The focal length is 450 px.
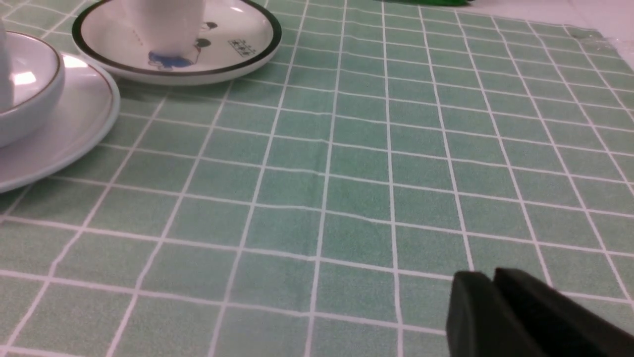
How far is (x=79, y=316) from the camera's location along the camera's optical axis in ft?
0.77

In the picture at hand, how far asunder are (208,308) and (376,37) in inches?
14.81

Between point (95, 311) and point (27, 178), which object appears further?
point (27, 178)

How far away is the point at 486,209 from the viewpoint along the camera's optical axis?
325mm

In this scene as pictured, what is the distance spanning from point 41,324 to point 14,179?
95 millimetres

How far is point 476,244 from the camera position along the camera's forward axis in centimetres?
29.9

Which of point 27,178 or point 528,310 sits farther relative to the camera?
point 27,178

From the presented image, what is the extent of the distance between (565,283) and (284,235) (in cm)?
17.9

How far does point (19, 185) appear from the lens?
0.27 meters

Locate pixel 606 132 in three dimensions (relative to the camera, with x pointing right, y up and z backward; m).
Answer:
(0.257, 0.050, -0.415)

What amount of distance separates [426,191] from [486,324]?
0.25m

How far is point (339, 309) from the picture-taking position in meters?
0.25

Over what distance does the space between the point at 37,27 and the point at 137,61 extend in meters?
0.13

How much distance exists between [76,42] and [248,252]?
0.858 ft

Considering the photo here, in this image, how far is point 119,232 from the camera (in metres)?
0.28

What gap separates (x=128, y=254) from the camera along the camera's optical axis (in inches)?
10.43

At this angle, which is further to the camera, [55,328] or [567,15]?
[567,15]

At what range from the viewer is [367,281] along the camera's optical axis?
0.880ft

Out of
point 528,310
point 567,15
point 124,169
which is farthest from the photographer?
point 567,15

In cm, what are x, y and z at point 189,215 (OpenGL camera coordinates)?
(-8.8, -1.9, -29.2)

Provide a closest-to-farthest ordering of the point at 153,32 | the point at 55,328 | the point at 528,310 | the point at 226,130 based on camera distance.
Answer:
the point at 528,310, the point at 55,328, the point at 226,130, the point at 153,32

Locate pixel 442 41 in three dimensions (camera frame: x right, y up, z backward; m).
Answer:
(0.134, 0.167, -0.520)

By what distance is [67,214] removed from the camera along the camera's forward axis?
0.921ft
